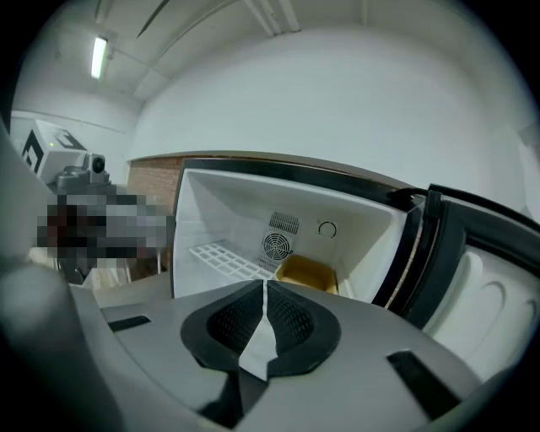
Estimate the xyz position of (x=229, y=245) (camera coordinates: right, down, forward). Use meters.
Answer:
(-0.136, 0.103, 0.421)

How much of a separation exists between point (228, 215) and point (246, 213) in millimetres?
62

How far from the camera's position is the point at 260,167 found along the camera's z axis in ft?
0.553

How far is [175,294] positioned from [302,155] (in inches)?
29.52

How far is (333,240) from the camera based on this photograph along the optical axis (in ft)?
1.026

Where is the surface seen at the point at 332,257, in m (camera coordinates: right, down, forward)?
(0.170, 0.114, 0.311)

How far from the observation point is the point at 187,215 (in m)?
0.281

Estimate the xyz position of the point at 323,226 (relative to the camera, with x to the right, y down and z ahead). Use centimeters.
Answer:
(14.5, 3.0, 32.3)

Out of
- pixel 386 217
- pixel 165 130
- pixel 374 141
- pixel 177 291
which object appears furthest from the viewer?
pixel 165 130

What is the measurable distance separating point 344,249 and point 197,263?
1.334 ft

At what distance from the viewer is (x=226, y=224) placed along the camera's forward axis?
0.414 meters

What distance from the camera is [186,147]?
2.954ft

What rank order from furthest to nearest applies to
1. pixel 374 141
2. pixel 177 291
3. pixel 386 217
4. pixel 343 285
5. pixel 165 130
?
1. pixel 165 130
2. pixel 374 141
3. pixel 177 291
4. pixel 343 285
5. pixel 386 217

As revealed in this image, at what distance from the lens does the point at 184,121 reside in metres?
0.933

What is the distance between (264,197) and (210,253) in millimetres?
231

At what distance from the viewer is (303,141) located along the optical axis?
579 millimetres

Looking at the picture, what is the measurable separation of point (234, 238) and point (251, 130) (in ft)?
2.087

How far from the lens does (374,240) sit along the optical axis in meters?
0.140

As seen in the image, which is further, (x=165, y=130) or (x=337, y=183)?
(x=165, y=130)

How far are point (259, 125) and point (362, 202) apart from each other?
0.761 m

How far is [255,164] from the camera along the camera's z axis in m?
0.172

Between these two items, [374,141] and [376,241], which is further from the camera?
[374,141]

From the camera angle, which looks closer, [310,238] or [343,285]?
[343,285]
